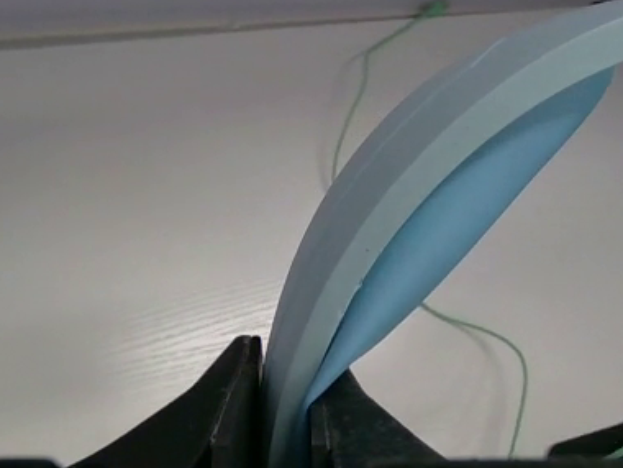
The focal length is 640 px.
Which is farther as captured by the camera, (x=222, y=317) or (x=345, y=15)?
(x=345, y=15)

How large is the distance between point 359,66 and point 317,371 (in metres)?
0.643

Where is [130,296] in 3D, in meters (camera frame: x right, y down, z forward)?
(-0.152, 0.053, 0.537)

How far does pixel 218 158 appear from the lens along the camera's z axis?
0.616 meters

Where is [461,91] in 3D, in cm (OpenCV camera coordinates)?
(2.6, -2.5, 11.4)

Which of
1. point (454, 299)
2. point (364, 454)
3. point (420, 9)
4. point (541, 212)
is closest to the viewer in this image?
point (364, 454)

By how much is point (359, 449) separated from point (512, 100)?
0.203 feet

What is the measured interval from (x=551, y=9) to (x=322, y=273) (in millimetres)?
878

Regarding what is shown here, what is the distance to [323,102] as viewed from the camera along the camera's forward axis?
681mm

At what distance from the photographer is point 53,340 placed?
1.651 ft

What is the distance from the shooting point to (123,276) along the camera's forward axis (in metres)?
0.541

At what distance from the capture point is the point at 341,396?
10.3 centimetres

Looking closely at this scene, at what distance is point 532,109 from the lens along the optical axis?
11.3 cm

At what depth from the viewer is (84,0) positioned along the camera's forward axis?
0.604 m

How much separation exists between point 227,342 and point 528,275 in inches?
12.96

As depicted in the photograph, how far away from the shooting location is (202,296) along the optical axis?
55.6cm

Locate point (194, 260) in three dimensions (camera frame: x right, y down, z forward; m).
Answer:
(-0.103, 0.024, 0.567)

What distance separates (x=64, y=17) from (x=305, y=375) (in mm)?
601

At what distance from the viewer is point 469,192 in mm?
114

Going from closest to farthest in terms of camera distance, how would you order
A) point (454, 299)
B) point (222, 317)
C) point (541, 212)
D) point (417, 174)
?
1. point (417, 174)
2. point (222, 317)
3. point (454, 299)
4. point (541, 212)

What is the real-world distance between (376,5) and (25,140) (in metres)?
0.413

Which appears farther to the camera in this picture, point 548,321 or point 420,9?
point 420,9

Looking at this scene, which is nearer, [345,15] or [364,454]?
[364,454]
